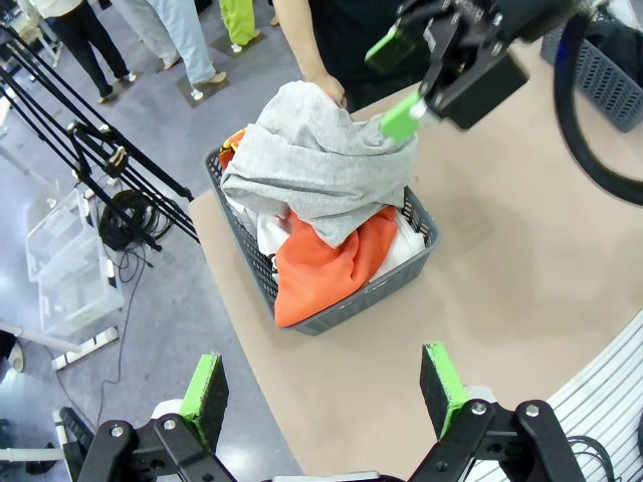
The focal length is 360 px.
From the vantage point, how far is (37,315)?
5.637 feet

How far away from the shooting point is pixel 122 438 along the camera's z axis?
79 millimetres

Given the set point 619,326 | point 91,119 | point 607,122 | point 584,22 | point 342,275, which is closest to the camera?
point 584,22

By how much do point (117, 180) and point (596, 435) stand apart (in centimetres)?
236.8

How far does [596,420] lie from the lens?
0.382m

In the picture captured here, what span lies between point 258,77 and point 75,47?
1370 mm

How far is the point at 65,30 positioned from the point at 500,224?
2.669 metres

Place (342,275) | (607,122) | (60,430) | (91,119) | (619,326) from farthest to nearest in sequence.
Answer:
(91,119) > (60,430) > (607,122) > (619,326) > (342,275)

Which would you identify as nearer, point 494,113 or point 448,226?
point 448,226

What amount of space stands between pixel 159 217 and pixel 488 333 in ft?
5.601

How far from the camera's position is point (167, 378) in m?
1.415

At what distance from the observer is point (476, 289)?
49.7cm

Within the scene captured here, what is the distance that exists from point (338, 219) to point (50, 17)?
251.1 cm

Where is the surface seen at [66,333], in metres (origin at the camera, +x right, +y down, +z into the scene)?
(-1.352, 0.488, 1.555)

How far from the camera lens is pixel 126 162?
42.99 inches

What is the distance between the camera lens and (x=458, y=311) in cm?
49.2

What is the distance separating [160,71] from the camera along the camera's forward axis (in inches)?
91.17

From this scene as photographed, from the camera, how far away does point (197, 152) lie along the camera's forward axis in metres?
1.892

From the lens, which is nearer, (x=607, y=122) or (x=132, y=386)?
(x=607, y=122)

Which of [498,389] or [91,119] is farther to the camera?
[91,119]

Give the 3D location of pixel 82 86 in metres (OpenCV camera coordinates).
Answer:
(-2.124, -1.387, 2.534)

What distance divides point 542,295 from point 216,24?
289.8 centimetres

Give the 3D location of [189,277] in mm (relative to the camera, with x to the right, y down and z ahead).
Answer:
(-603, 163, 1588)
